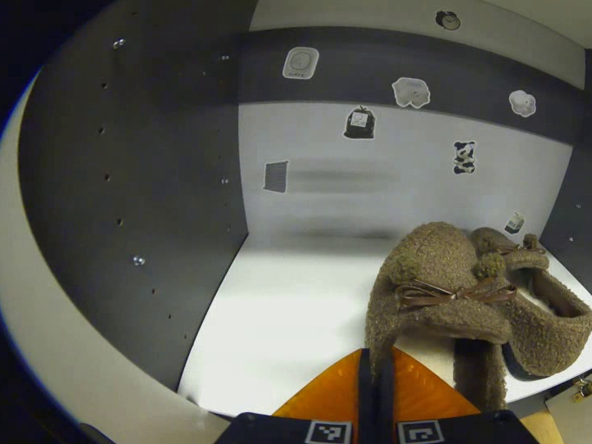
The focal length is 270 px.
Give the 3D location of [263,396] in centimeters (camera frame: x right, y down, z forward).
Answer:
(-3.9, 15.4, 16.7)

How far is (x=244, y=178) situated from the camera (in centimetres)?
36.6

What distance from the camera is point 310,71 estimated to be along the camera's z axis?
10.87 inches

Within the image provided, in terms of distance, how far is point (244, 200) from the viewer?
0.383m

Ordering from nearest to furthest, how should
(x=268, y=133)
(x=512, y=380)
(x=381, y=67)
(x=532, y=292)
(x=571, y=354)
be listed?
1. (x=571, y=354)
2. (x=512, y=380)
3. (x=532, y=292)
4. (x=381, y=67)
5. (x=268, y=133)

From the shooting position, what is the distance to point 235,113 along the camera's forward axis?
0.308 meters

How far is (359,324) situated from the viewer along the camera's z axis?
0.767ft

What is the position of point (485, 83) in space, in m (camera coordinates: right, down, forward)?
(0.226, -0.215, 0.229)

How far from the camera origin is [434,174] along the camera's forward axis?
31.4 cm

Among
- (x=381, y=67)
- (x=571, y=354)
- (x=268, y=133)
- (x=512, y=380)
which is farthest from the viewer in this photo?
(x=268, y=133)

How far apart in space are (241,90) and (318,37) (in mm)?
123

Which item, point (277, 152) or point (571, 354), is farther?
point (277, 152)

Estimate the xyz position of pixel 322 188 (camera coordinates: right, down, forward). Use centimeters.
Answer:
(3.5, -5.3, 35.6)

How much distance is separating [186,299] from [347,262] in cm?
20.5

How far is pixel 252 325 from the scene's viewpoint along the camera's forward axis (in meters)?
0.243

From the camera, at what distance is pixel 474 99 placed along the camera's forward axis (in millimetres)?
246

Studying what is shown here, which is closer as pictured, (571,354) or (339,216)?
(571,354)

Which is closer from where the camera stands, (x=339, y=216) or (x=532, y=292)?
(x=532, y=292)

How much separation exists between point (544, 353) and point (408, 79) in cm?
35.7

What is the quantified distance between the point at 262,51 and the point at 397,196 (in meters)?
0.295

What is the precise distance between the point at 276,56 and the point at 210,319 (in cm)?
34.9

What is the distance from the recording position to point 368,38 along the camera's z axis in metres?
0.239

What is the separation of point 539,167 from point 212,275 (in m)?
0.487
